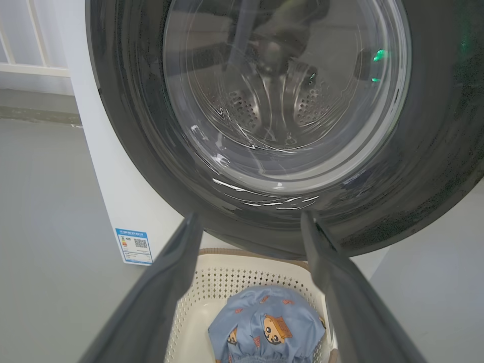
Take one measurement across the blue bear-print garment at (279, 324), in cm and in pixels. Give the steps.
Actual size ≈ 20.4 cm
Endpoints: (210, 324), (323, 324)
Size in the image = 323 − 210 = 113 px
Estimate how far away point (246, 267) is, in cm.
51.6
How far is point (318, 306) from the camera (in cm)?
45.4
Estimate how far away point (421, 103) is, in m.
0.310
